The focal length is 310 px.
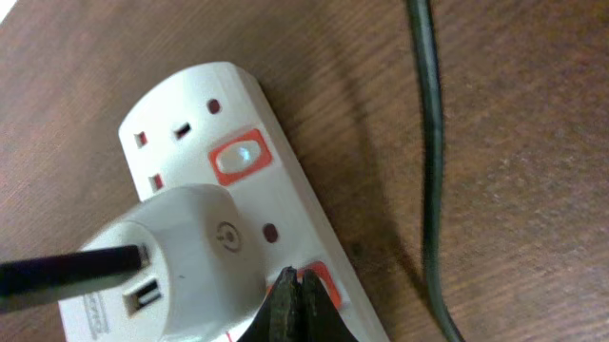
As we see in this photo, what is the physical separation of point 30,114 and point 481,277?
1.045 feet

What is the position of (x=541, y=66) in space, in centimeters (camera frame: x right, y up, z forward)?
(7.9, 3.4, 10.1)

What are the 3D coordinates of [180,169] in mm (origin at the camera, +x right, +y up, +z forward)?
(-50, 0, 127)

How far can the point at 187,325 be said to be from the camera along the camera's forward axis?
0.082 meters

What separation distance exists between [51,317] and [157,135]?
16.7cm

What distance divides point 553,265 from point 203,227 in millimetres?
107

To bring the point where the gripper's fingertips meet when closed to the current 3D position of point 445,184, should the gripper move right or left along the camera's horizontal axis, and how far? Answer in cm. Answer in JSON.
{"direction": "right", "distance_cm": 5.2}

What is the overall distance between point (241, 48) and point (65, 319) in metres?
0.131

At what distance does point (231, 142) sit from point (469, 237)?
9.2cm

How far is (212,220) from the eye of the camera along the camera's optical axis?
8.9 cm

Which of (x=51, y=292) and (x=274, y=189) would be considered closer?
(x=51, y=292)

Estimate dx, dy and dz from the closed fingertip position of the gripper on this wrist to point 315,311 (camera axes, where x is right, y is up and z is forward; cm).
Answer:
(0.3, 0.5, -2.9)

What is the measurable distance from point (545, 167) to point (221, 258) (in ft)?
0.344

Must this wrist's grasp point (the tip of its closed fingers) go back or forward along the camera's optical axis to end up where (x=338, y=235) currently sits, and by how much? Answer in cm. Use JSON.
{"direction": "forward", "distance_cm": 2.9}

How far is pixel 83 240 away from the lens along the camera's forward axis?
19.7 cm

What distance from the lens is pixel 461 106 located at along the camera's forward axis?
11.0cm

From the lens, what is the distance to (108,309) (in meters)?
0.090

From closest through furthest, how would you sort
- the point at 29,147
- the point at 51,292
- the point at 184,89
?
the point at 51,292 → the point at 184,89 → the point at 29,147

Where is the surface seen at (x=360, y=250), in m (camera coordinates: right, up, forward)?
(0.023, -0.031, 0.120)

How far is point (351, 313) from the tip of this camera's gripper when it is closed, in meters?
0.020

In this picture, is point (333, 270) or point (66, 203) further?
point (66, 203)

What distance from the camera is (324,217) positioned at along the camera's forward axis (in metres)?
0.118

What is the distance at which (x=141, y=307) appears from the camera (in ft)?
0.278

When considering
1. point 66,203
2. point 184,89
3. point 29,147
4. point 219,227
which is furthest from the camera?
point 29,147

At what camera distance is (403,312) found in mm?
112

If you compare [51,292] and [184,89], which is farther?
[184,89]

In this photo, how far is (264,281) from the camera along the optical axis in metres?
0.101
